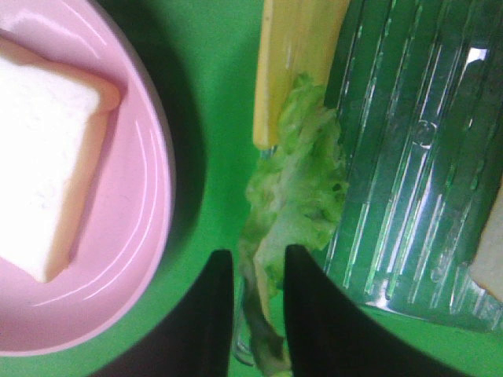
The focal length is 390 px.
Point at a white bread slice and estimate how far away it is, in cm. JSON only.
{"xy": [56, 106], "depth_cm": 17.8}
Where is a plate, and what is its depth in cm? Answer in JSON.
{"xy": [51, 317], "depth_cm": 21.8}
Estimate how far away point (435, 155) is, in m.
0.182
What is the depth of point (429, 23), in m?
0.170
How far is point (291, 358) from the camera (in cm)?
10.7
